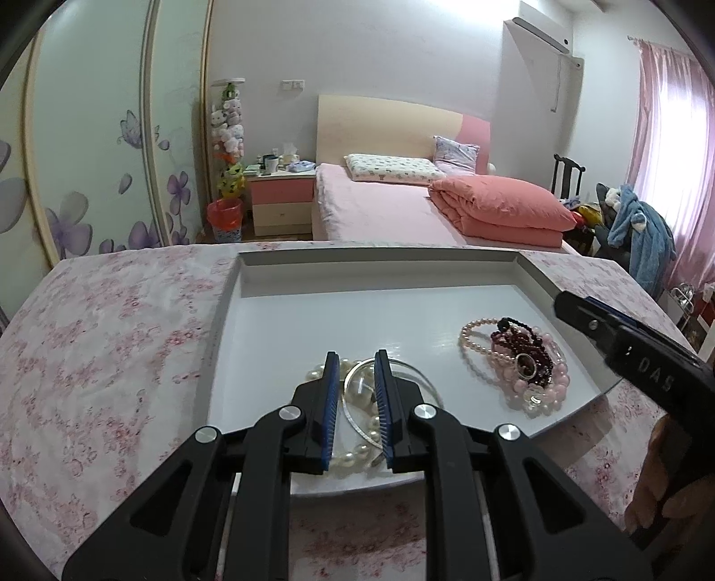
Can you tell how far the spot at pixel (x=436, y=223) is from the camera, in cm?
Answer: 125.6 centimeters.
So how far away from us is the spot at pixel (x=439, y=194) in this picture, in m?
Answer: 1.434 meters.
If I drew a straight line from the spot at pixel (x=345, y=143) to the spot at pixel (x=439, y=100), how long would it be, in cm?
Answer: 89.7 centimeters.
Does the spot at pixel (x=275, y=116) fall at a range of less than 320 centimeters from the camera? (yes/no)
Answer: Yes.
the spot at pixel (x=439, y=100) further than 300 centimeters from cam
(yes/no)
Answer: No.
